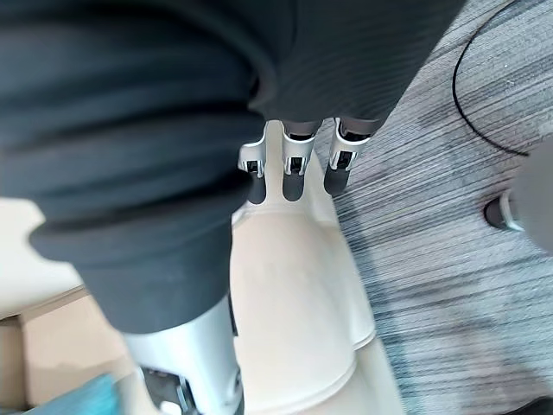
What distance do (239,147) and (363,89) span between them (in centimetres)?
4.1

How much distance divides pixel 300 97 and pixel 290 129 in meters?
0.059

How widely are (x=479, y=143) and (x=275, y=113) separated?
579 millimetres

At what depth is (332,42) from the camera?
2.22 inches

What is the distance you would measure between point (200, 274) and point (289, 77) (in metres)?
0.053

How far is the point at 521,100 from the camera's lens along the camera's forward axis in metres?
0.470

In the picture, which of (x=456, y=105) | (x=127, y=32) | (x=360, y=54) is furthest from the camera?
(x=456, y=105)

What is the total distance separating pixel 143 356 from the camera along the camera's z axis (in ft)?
0.217

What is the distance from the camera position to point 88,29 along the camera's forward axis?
0.115ft

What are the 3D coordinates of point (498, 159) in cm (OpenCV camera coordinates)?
(41.6, -10.6, 47.6)

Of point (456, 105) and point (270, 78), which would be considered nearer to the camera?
point (270, 78)

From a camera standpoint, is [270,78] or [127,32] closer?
[127,32]

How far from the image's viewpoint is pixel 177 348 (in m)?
0.064

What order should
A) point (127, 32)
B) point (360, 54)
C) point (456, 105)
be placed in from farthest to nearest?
point (456, 105), point (360, 54), point (127, 32)

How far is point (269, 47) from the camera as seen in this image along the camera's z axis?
2.10 inches

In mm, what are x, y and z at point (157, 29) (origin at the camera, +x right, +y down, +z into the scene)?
(-17, -28, 39)

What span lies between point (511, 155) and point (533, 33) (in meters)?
0.241

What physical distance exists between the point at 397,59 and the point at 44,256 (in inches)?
3.51

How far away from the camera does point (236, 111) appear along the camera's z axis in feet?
0.181

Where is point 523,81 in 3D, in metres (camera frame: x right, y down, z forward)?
(0.463, -0.249, 0.472)

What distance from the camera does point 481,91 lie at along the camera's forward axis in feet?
1.649

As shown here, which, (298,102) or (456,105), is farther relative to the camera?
(456,105)

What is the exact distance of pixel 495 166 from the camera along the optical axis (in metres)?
0.477
